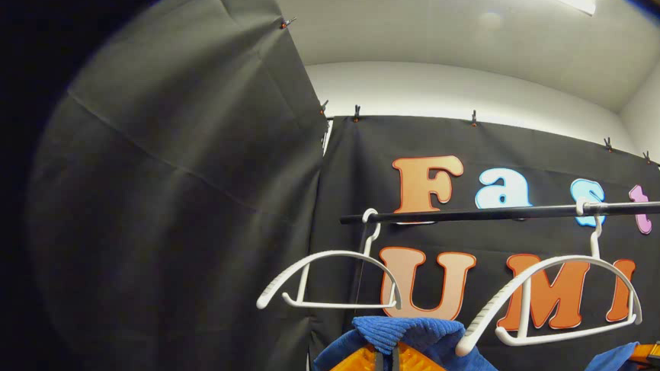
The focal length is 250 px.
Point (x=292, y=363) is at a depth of 621 mm.
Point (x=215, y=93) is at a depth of 480 mm.
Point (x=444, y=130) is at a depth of 1007 mm.
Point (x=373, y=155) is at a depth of 1041 mm.
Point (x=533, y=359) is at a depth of 379 mm.
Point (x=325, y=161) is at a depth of 1114 mm.
